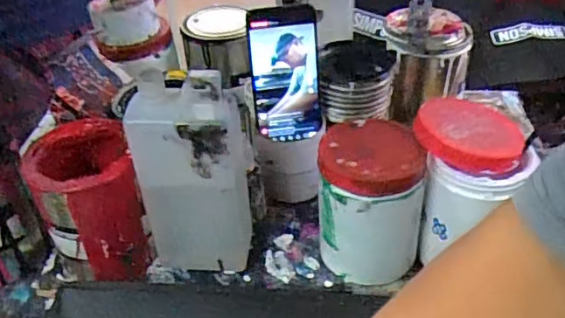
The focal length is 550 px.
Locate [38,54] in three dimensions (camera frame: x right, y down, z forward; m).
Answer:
(-0.266, -0.114, 0.601)

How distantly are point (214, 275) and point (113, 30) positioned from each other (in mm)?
332

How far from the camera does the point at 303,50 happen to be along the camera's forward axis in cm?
61.3

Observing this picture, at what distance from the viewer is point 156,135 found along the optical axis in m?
0.488

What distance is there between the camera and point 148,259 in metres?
0.599

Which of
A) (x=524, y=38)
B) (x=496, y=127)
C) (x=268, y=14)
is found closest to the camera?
(x=496, y=127)

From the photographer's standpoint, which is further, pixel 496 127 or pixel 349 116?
pixel 349 116

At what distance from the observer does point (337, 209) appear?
517mm

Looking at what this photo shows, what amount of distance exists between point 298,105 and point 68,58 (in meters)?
0.267

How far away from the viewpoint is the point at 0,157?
573 millimetres

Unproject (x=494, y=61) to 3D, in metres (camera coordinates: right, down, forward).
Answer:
(0.712, -0.327, 1.847)

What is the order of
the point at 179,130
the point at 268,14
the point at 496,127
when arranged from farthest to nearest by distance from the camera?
the point at 268,14, the point at 496,127, the point at 179,130

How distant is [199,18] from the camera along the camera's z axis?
2.430 feet

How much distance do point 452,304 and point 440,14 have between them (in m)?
0.520

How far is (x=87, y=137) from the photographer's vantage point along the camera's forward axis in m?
0.568

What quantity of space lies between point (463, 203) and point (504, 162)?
2.19 inches

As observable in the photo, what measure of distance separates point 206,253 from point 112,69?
259mm

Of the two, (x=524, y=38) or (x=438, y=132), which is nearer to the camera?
(x=438, y=132)

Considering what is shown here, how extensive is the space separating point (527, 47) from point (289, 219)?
4.984 feet

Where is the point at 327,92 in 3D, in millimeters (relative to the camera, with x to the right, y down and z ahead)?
(53, -78, 643)

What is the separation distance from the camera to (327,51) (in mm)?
700

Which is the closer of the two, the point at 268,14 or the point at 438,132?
the point at 438,132

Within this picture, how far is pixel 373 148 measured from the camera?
507 millimetres
